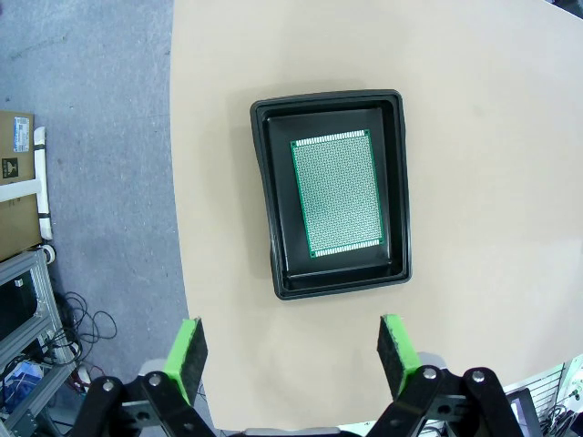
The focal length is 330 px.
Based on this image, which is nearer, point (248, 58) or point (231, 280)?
point (248, 58)

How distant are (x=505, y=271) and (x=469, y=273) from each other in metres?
0.060

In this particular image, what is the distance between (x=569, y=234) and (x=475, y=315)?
0.196 metres

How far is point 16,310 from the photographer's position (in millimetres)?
959

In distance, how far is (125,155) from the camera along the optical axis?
3.738 feet

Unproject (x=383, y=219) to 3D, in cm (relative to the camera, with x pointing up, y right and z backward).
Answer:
(0.3, 9.6, -33.3)

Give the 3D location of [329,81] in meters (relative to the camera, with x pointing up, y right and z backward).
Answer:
(0.140, 0.037, -0.304)

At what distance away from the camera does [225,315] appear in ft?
1.151

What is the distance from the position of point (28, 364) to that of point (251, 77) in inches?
75.79

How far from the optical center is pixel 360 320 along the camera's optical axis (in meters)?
0.360

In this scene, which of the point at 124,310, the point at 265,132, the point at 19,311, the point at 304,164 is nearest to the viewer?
the point at 265,132

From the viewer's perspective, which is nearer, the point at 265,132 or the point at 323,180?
the point at 265,132

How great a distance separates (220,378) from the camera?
369 millimetres

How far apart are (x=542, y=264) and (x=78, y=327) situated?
5.672 feet

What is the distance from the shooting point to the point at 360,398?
386 millimetres

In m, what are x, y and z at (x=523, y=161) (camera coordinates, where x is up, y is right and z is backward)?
(0.076, 0.285, -0.329)

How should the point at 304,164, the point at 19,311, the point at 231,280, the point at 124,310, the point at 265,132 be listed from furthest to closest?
1. the point at 124,310
2. the point at 19,311
3. the point at 231,280
4. the point at 304,164
5. the point at 265,132

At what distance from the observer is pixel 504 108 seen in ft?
1.034

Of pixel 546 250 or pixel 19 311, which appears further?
pixel 19 311

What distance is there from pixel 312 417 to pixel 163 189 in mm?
1016

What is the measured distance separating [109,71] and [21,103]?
517 millimetres

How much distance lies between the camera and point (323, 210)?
12.93 inches

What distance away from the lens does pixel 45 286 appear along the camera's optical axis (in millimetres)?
1110
